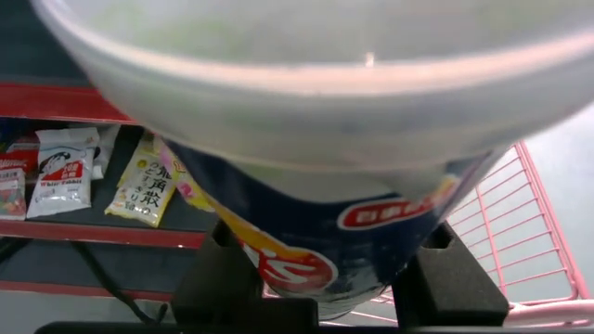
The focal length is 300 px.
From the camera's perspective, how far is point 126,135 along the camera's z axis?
0.85m

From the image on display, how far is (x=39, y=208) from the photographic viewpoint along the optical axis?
72.0 centimetres

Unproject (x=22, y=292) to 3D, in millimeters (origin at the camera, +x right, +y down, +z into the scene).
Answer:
(-957, 444, 1095)

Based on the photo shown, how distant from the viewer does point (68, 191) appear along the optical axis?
0.73 metres

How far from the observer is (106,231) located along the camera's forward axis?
0.72m

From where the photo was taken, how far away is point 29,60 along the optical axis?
0.38 metres

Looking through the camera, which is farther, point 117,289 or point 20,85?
point 117,289

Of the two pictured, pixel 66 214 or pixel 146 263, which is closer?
pixel 66 214

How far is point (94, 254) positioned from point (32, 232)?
0.40 meters

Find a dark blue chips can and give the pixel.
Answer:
(353, 231)

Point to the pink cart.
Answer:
(544, 223)

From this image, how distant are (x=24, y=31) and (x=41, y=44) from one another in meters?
0.05

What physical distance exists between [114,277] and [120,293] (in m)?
0.06

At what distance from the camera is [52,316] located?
1.06 meters

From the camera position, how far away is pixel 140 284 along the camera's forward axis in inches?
41.44

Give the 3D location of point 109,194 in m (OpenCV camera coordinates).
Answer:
(-0.449, 0.067, 0.751)

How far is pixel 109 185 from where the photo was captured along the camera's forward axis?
76.6cm

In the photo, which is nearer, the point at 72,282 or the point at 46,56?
the point at 46,56

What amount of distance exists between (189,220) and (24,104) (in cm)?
41.3
